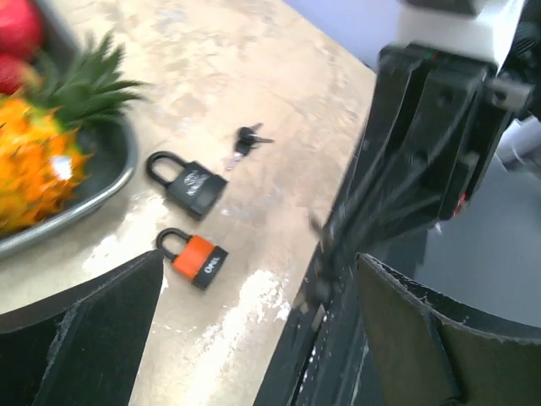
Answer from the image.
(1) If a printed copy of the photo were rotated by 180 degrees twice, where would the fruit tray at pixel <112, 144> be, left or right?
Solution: Left.
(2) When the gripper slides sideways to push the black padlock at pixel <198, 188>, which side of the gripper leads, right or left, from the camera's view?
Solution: Left.
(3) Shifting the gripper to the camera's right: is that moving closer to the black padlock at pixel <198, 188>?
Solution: No.
